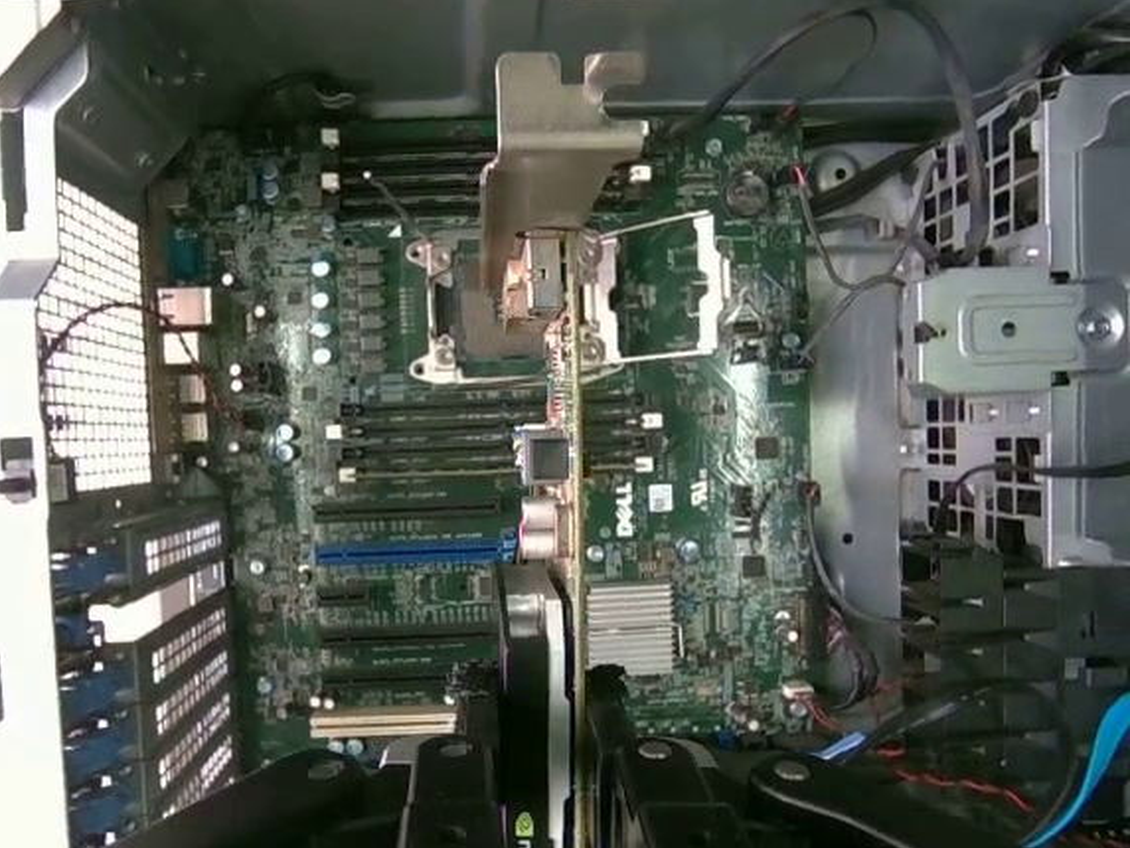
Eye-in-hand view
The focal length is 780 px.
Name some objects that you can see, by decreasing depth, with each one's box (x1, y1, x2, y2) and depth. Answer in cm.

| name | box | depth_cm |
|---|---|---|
| black cable | [810, 140, 936, 217] | 38.9 |
| black cable | [828, 609, 879, 712] | 38.2 |
| silver heatsink | [587, 581, 676, 676] | 37.8 |
| green motherboard | [170, 117, 816, 769] | 37.4 |
| black cable | [932, 461, 1130, 538] | 30.0 |
| black cable | [836, 680, 1083, 844] | 28.1 |

